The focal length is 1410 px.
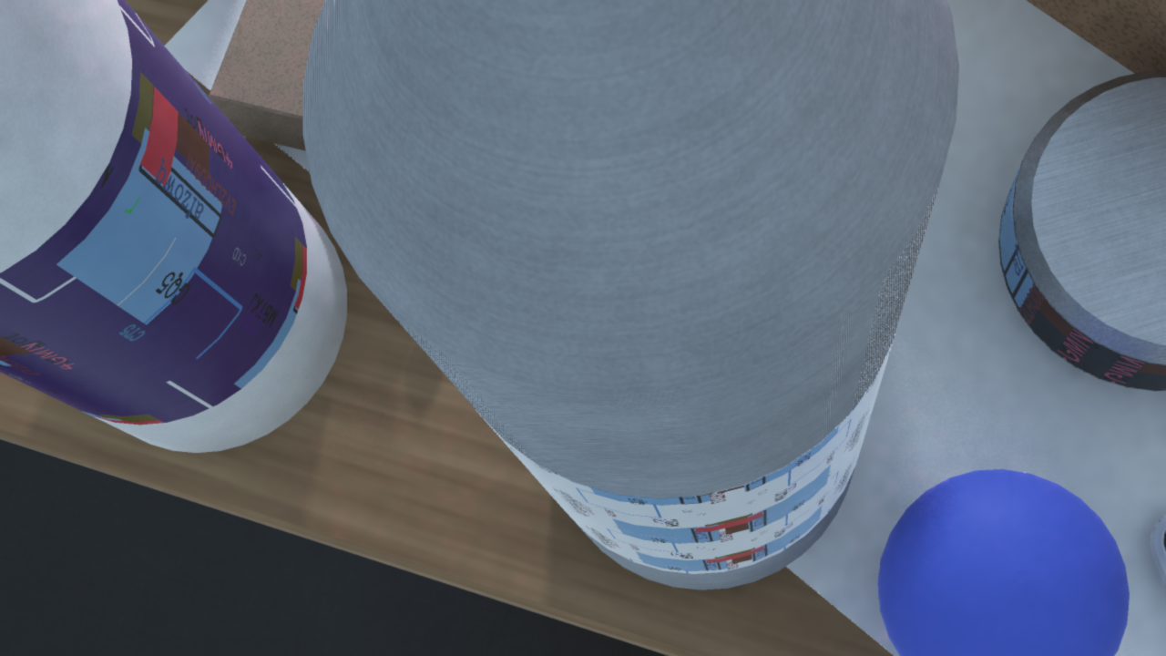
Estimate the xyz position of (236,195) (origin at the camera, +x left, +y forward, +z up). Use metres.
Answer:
(0.085, 0.346, 0.033)

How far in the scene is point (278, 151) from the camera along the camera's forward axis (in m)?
0.46

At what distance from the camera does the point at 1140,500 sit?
389 millimetres

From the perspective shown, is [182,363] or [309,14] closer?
[182,363]

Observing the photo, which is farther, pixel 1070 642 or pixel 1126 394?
pixel 1126 394

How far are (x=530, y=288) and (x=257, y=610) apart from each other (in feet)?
3.49

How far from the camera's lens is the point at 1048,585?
32.8 centimetres

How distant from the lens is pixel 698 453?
21.4 cm

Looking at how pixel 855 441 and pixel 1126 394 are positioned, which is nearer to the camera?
pixel 855 441

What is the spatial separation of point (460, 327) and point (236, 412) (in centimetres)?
24.3

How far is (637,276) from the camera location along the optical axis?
16.1 centimetres

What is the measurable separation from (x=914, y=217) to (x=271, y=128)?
0.989 feet

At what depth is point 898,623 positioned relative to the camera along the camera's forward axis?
34.7 cm

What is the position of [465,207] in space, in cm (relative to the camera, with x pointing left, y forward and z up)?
(1.3, 16.0, 1.4)

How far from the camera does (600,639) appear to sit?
3.695ft

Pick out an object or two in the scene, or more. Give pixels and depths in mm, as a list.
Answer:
- ball [1002, 572]: 329 mm

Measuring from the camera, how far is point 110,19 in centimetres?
28.5

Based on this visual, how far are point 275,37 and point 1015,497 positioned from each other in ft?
0.83
